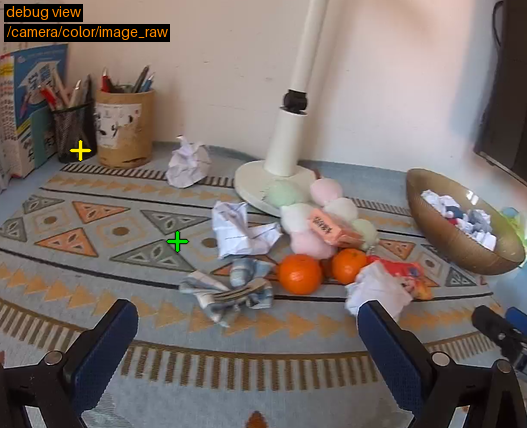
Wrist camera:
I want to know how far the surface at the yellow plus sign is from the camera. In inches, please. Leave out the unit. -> 14.3
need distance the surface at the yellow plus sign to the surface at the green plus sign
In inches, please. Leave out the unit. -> 11.0
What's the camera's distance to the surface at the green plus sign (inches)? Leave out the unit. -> 10.3
